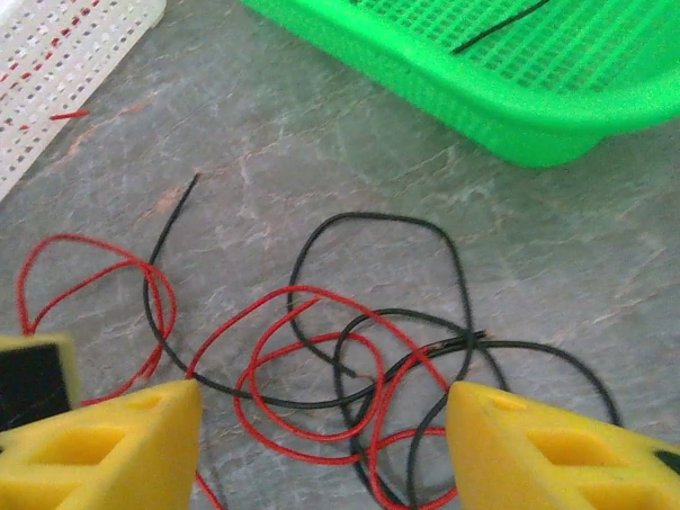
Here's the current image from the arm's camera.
Question: If only the left half of the picture were kept, would the part of the green basket at (581,72) be cropped out?
Answer: yes

Question: Compared with the spot now at the image centre, does the green basket at (581,72) slip out of the picture later or earlier when the camera turns right?
Answer: later

